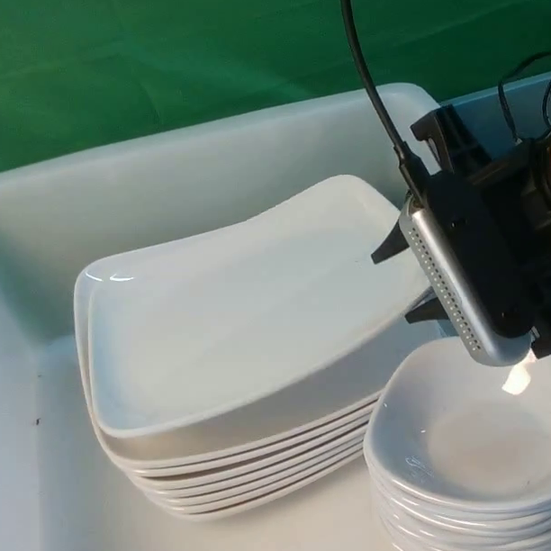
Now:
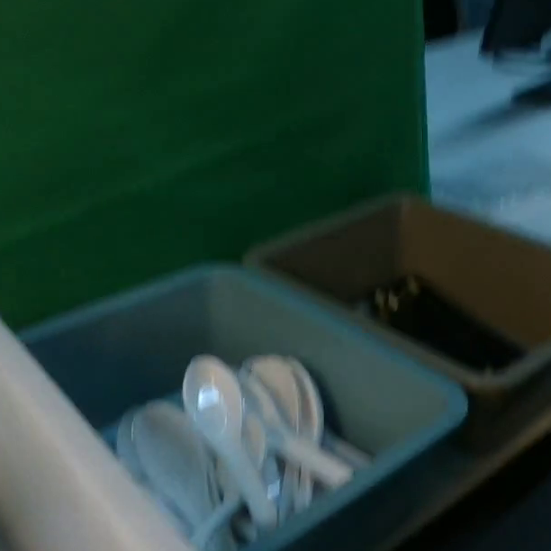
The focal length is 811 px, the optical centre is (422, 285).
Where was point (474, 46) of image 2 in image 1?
out of view
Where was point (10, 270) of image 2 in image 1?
[427, 52]
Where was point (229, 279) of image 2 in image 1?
out of view
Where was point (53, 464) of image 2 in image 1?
hidden
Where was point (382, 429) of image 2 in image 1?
out of view
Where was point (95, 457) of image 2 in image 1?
hidden
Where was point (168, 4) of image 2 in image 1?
out of view
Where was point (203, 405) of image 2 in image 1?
out of view
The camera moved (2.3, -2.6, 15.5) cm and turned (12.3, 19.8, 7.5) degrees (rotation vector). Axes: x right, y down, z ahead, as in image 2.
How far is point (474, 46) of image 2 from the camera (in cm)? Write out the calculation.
Same point in image 1: out of view, so can't triangulate
Estimated depth ≈ 206.5 cm
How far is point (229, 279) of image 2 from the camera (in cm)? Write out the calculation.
Same point in image 1: out of view, so can't triangulate
Estimated depth ≈ 72.3 cm
